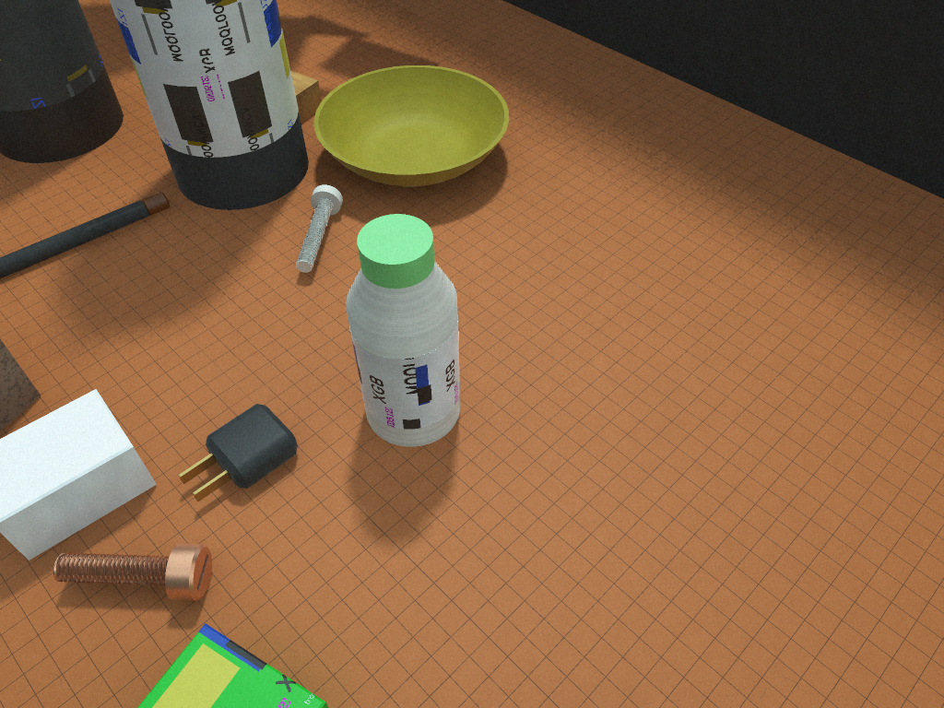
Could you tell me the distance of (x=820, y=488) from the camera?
1.162 ft

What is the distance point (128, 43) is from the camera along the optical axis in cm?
41.8

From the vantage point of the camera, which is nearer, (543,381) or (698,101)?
(543,381)

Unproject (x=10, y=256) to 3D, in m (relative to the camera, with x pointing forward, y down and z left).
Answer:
(0.444, -0.057, 0.269)

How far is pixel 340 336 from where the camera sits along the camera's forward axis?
0.42m

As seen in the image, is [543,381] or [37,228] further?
[37,228]

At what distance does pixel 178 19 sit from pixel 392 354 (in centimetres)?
22.3

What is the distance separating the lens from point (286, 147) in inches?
18.84

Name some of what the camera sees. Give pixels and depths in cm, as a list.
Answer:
- plug (244, 450): 34.8 cm
- bolt (171, 572): 30.6 cm

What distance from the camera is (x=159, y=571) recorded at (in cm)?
31.2

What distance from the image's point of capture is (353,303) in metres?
0.32

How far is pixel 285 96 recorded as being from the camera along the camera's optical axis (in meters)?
0.46

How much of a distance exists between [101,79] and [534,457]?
0.40 metres

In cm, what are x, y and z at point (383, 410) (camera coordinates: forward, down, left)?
(35.2, 2.6, 4.1)

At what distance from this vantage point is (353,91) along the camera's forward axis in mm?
529

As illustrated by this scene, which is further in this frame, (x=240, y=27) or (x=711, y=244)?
(x=711, y=244)

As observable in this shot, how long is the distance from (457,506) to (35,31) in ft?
1.28

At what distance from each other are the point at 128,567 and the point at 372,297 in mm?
150
